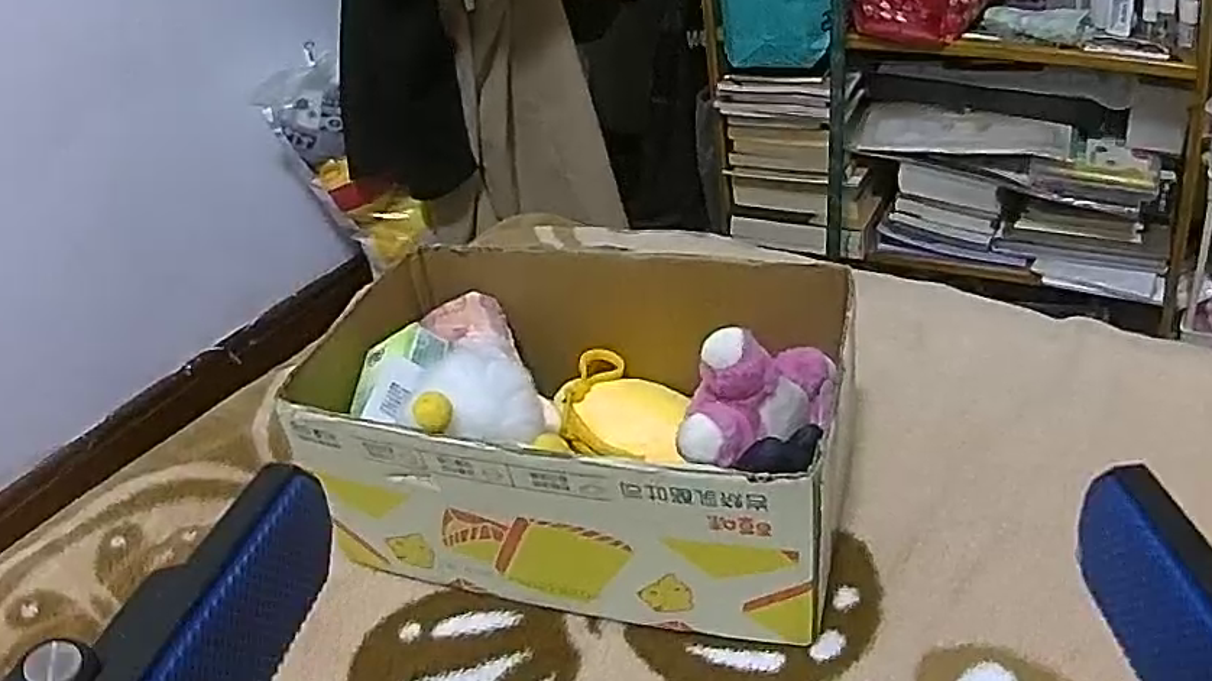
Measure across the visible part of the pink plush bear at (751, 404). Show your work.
True span ≈ 6.2 cm
Edges: (697, 389), (828, 426)
Apparent span = √((828 - 697)² + (426 - 389)²) = 136 px
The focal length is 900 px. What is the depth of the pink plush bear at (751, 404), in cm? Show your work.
Depth = focal length × true span / apparent span = 900 × 6.2 / 136 = 41.0 cm
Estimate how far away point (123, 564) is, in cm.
41.4
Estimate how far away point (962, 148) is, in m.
1.170
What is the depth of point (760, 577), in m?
0.337
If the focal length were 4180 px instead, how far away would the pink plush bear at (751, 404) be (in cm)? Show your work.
Depth = focal length × true span / apparent span = 4180 × 6.2 / 136 = 190.6 cm
